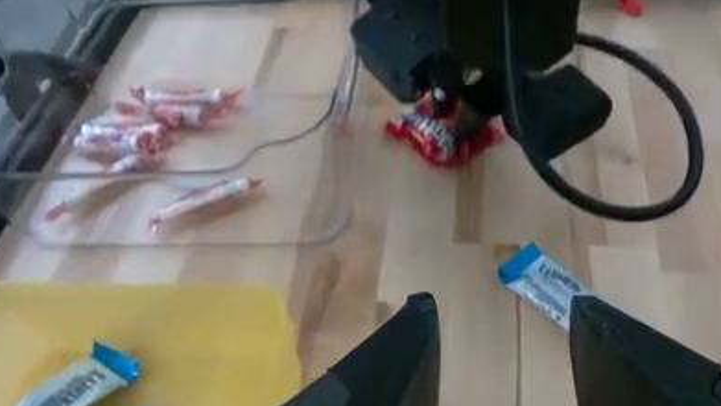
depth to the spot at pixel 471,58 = 27 cm
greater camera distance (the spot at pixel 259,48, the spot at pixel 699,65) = the spot at pixel 259,48
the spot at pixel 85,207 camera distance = 45 cm
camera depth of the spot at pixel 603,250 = 36 cm
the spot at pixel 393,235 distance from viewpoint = 40 cm
